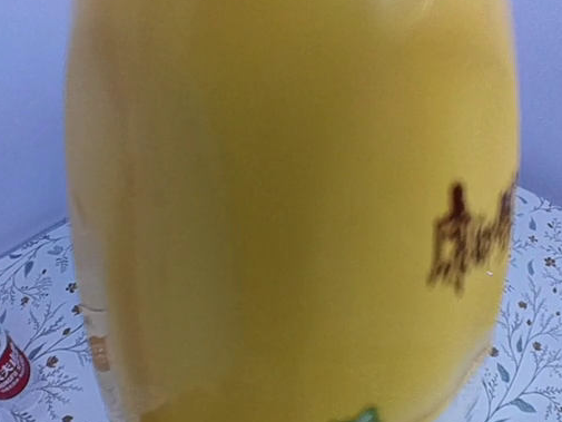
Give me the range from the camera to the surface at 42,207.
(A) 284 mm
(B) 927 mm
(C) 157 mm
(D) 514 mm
(D)
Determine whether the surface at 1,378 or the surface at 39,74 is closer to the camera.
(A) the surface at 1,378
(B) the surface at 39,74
(A)
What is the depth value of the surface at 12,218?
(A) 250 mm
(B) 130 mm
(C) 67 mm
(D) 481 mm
(D)
